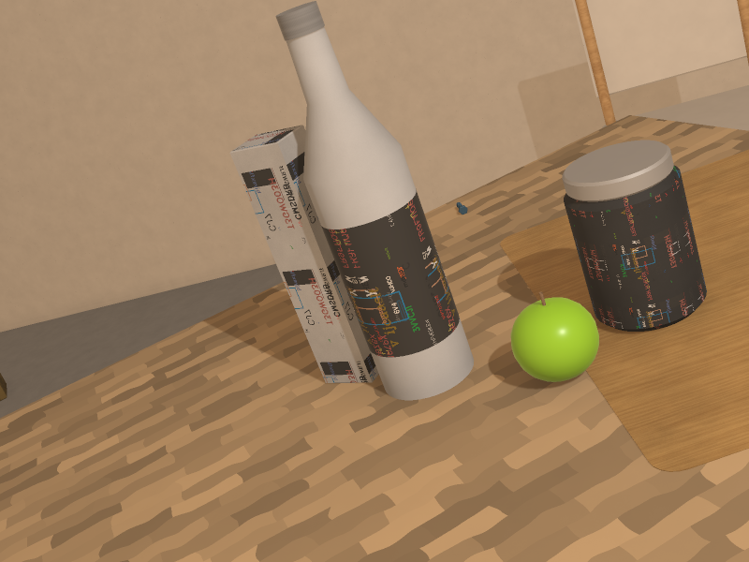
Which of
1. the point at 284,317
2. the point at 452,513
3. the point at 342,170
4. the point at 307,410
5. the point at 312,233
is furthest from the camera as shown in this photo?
the point at 284,317

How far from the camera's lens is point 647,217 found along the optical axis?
64.5cm

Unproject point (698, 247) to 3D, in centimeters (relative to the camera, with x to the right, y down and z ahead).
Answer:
(27.5, -2.8, 78.0)

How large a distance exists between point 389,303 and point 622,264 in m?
0.171

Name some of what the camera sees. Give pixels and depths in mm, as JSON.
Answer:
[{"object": "jar", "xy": [634, 235], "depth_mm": 650}]

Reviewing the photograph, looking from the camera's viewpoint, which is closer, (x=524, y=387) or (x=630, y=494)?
(x=630, y=494)

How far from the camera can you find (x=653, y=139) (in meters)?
1.057

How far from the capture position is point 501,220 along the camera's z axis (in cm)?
98.9

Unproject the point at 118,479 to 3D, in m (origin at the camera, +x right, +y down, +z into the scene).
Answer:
(-0.212, 0.164, 0.759)

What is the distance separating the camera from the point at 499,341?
752 millimetres

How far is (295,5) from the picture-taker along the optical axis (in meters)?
3.333

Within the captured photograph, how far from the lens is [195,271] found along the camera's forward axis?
12.865 feet

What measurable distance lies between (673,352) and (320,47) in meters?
0.327

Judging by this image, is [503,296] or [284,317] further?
[284,317]

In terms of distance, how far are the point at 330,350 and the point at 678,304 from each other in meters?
0.278

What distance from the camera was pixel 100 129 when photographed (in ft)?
12.158

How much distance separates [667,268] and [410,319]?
18.9 centimetres

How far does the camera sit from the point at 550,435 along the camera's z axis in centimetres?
61.3
